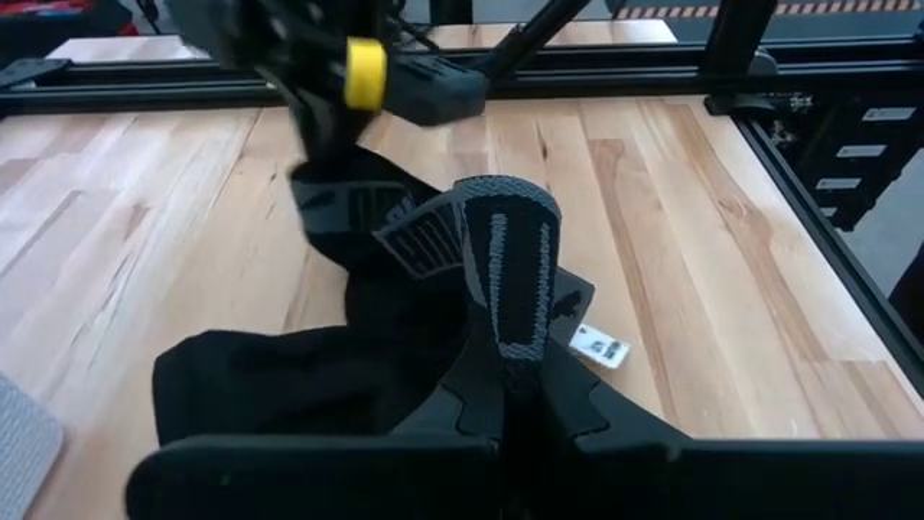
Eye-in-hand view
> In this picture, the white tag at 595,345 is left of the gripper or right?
right
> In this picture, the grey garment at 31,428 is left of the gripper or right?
left
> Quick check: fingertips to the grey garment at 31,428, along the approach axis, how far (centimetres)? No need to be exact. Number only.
9
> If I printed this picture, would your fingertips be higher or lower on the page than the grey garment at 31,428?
higher
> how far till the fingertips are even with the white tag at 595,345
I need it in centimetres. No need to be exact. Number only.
15
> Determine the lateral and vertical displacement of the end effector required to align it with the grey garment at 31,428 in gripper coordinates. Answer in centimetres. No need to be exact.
22 left and 10 down
